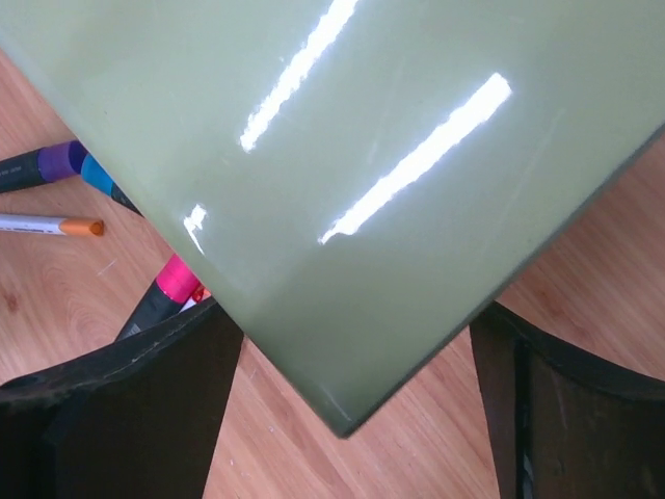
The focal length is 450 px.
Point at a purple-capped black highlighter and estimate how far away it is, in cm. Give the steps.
Pixel: (45, 165)
Edges: (28, 151), (37, 185)
Size in pixels = √((37 - 28)² + (185 - 151)²) = 35 px
Physical size ≈ 2.5 cm
Distance from the camera = focal length · physical size / size in pixels = 450 · 2.5 / 35 = 32.1 cm
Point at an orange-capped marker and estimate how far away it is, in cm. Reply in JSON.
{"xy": [57, 226], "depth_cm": 33.5}
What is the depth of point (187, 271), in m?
0.296
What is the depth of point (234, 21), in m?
0.094
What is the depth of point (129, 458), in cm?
8.2
